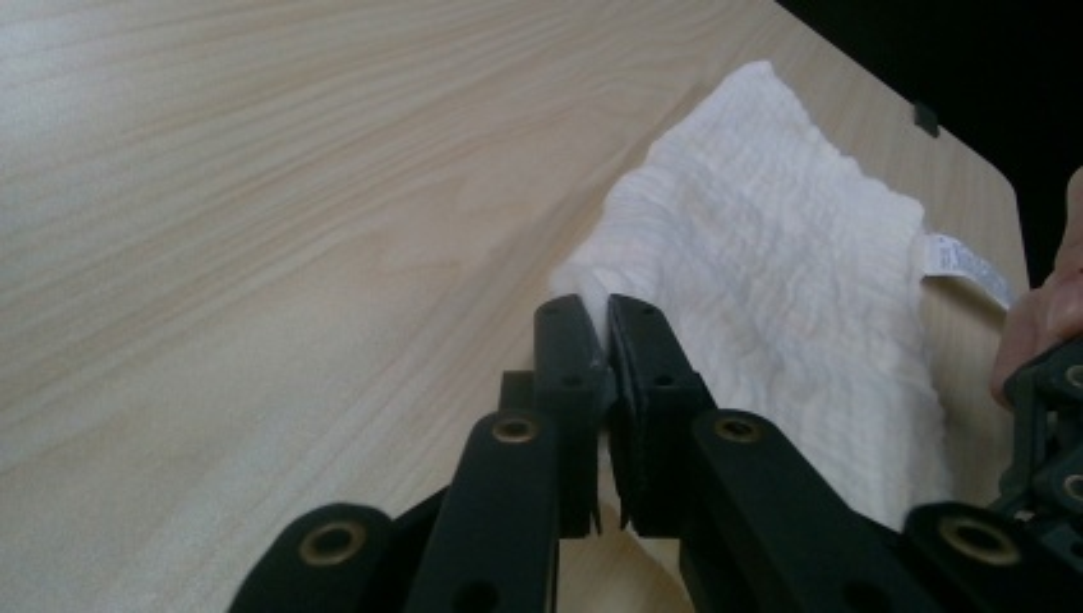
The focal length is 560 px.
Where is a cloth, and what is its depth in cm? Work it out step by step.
Position in the image: (754, 236)
Edge pixels: (645, 164), (941, 435)
Span in pixels = sqrt((941 - 645)^2 + (435 - 164)^2) = 401 px
Actual span: about 14.7 cm
Distance from the camera = focal length * actual span / span in pixels = 560 * 14.7 / 401 = 20.5 cm
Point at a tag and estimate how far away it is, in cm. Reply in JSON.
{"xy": [954, 261], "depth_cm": 27.6}
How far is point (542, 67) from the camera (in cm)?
24.9
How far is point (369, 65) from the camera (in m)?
0.202
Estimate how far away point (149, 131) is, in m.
0.150
